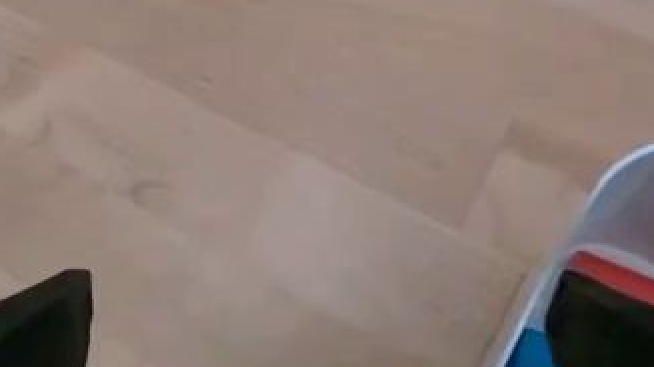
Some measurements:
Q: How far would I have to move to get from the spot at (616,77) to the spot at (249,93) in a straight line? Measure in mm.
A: 135 mm
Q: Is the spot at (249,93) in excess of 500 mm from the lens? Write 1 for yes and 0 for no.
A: 0
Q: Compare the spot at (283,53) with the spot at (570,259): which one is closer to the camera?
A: the spot at (570,259)
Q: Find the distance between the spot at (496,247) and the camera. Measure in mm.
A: 231 mm
